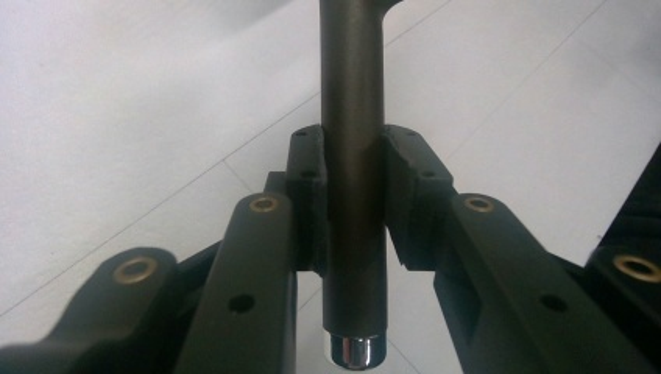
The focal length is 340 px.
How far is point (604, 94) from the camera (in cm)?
27.7
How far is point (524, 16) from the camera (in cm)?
29.5
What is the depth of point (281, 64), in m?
0.233
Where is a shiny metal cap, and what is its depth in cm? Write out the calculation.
Position in the image: (356, 354)
Endpoints: (325, 349), (386, 353)
Size in pixels = √((386 − 325)² + (353 − 349)²) = 61 px
Real size ≈ 1.9 cm
Depth = focal length × real size ÷ size in pixels = 340 × 1.9 ÷ 61 = 10.6 cm
